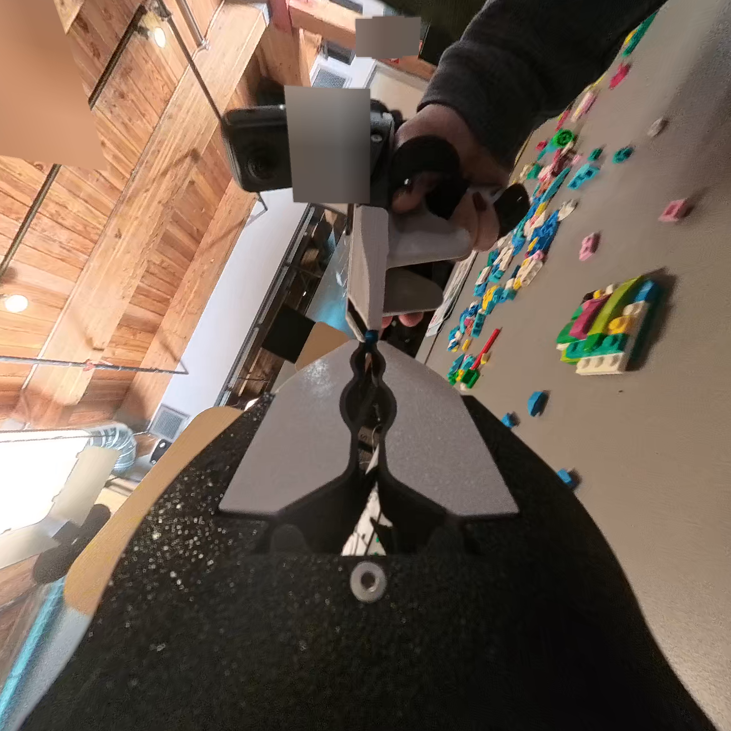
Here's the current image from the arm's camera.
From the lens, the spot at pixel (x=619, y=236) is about 17.6 centimeters away.
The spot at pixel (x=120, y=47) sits 224.1 centimeters from the camera.
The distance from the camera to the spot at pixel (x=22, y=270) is 229.0 centimeters.
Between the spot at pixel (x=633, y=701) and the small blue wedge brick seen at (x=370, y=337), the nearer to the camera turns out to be the spot at pixel (x=633, y=701).
